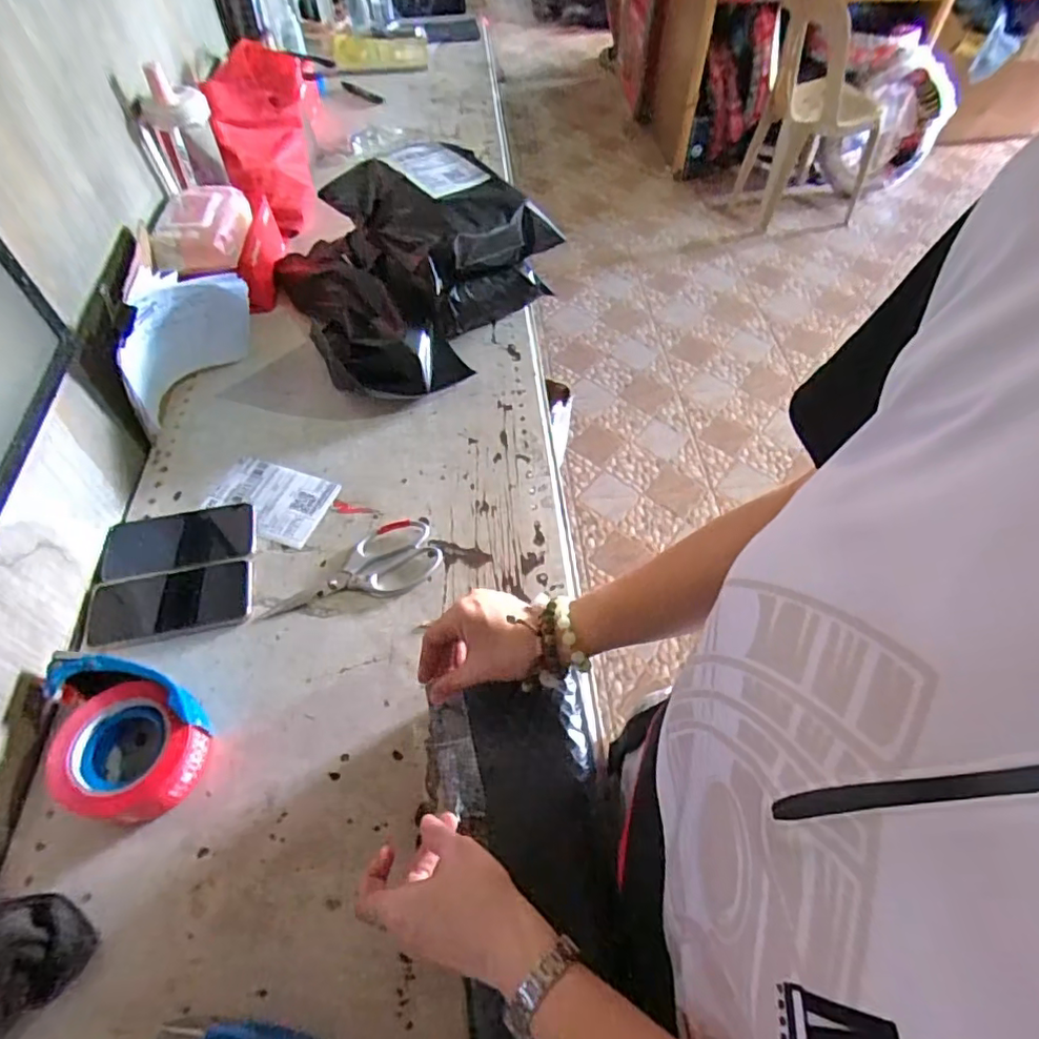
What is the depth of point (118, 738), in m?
0.509
